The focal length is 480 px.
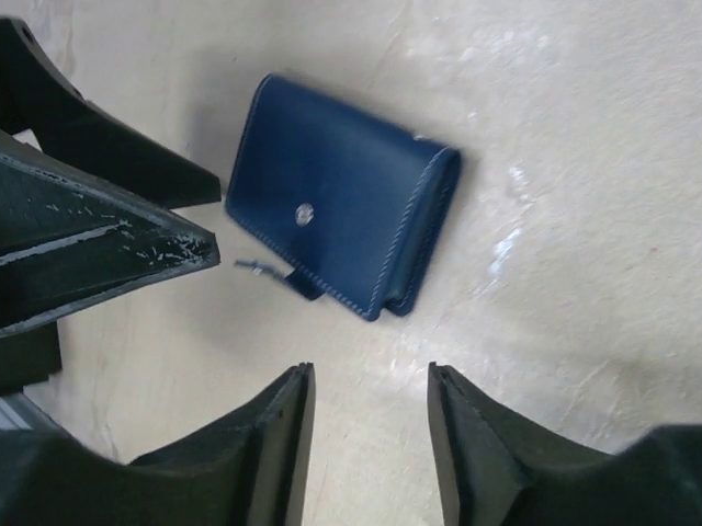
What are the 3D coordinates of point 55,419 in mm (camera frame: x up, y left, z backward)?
(-156, 294, -486)

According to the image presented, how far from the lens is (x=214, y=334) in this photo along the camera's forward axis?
294mm

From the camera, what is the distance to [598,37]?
0.477 feet

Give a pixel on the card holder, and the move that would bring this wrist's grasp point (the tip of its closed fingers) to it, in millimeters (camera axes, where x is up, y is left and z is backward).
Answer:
(341, 225), offset (44, 10, -51)

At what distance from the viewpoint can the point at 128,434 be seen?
38.3 centimetres

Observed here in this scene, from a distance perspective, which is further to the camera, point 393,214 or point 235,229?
point 235,229

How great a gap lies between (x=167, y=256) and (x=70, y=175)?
0.131 feet

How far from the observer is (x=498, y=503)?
78 mm

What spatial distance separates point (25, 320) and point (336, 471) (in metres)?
0.151

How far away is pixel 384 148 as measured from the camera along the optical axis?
18.3 centimetres

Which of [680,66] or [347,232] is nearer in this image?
[680,66]

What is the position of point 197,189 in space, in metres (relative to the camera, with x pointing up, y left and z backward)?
(0.040, 0.082, -0.262)

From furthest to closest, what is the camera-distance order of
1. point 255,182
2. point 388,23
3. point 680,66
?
point 255,182 → point 388,23 → point 680,66

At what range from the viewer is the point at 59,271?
0.169 metres

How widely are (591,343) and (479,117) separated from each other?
0.292ft

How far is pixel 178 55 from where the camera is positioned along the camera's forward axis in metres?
0.291

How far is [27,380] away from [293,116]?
0.387m

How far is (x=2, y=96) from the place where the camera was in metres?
0.221
